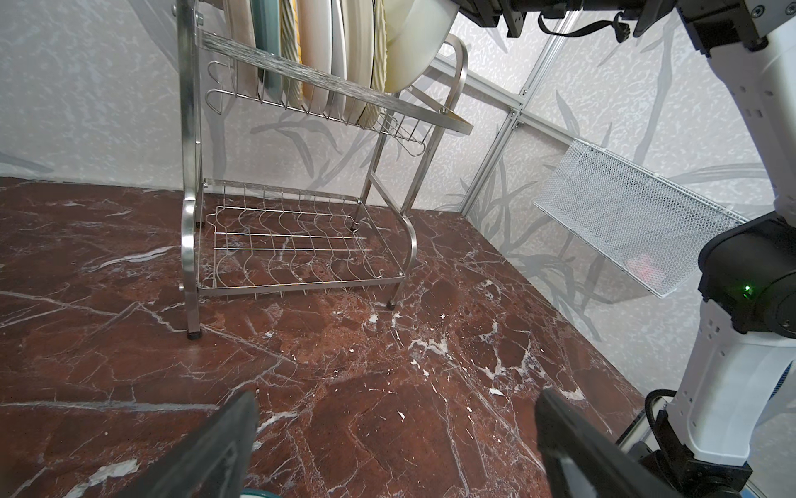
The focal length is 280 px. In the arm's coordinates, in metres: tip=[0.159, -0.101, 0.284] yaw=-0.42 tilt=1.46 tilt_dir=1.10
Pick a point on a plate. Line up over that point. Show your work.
Plate: at (418, 19)
Spot straight below the gripper: below the picture
Gap right in the picture ≈ -0.017 m
Gap up in the picture ≈ 0.313 m
Picture right, in the arm's axes = (cos(yaw), sin(yaw)) = (cos(-0.42), sin(-0.42)) = (0.913, -0.408)
Picture up, in the arm's axes = (-sin(yaw), cos(yaw)) = (0.408, 0.913)
Move = gap right × picture right + gap up × picture up = -0.017 × (0.913, -0.408) + 0.313 × (0.408, 0.913) = (0.112, 0.293) m
Goal = tip + move = (0.159, -0.101) + (0.112, 0.293) = (0.271, 0.192) m
Length of the move = √(0.112² + 0.293²) = 0.314 m
Lined up before moving (within 0.02 m)? 0.314 ≥ 0.02, so no
